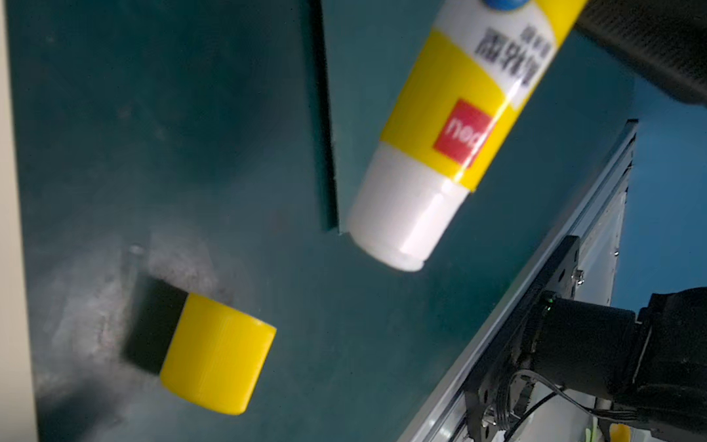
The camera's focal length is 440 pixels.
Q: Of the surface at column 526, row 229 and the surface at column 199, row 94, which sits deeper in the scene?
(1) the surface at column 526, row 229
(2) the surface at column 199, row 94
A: 1
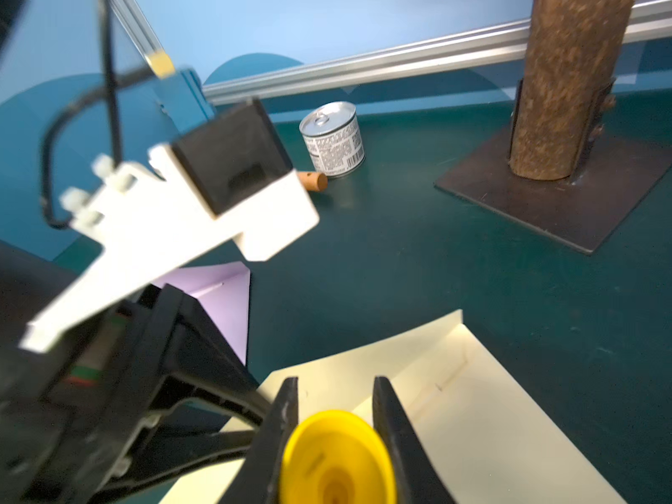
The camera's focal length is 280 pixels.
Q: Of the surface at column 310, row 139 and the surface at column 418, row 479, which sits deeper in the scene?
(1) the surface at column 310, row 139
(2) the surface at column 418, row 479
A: 1
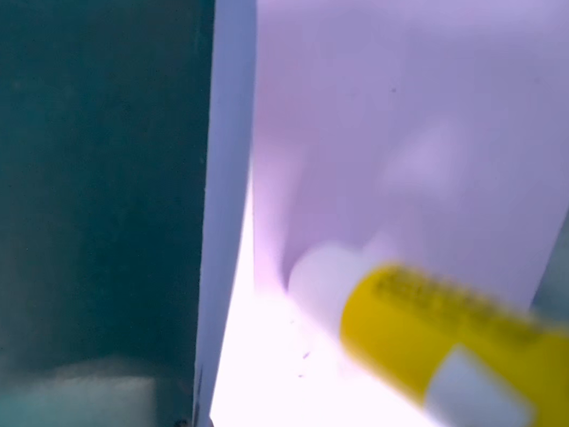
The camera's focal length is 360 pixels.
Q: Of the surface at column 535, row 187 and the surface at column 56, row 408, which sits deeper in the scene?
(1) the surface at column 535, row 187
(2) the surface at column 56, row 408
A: 1
